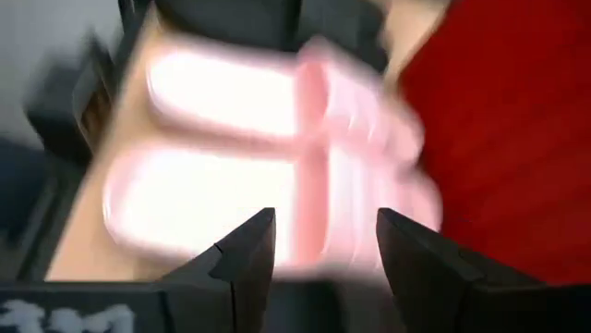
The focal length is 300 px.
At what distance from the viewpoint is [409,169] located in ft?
0.930

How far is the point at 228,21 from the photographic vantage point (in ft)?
0.956

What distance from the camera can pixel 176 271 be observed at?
0.062 meters

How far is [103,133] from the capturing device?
216 mm

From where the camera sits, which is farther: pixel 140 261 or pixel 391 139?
pixel 391 139

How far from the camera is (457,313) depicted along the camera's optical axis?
0.200 ft

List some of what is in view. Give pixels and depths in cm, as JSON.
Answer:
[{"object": "pink slides", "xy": [276, 158], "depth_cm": 25.7}]

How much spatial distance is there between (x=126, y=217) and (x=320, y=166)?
0.457ft

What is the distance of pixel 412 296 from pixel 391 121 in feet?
0.710

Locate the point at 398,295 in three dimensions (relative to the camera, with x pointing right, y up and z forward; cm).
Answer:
(3.0, -3.8, 8.8)

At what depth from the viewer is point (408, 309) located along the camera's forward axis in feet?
0.268

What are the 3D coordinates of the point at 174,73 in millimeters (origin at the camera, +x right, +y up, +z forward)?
(-107, 82, 258)

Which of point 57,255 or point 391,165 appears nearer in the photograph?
point 57,255

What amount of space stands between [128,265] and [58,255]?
0.126ft

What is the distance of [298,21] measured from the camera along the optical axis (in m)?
0.300

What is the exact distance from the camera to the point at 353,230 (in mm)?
202

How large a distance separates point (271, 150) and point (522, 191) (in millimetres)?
188

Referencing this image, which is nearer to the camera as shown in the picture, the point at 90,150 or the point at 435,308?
the point at 435,308
